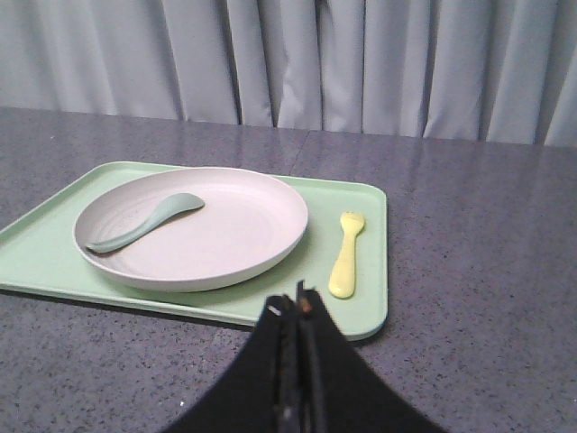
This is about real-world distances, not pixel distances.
Q: How far is pixel (234, 340) away from pixel (335, 103)?
A: 52.5 centimetres
Q: How far is pixel (20, 378) away from pixel (221, 70)?
A: 58.4 centimetres
Q: How far is pixel (73, 214) away from pixel (340, 69)?
A: 46.7 centimetres
Q: Which of pixel (340, 69) or pixel (20, 378) is the shorter distance from the camera?
A: pixel (20, 378)
Q: Quick sanity check: pixel (248, 20) more than 30 centimetres out from the camera?
A: yep
Q: Relative to the camera, is pixel (73, 214) farther off than pixel (221, 70)?
A: nope
Q: What's the depth to pixel (335, 103)?
A: 76.4 centimetres
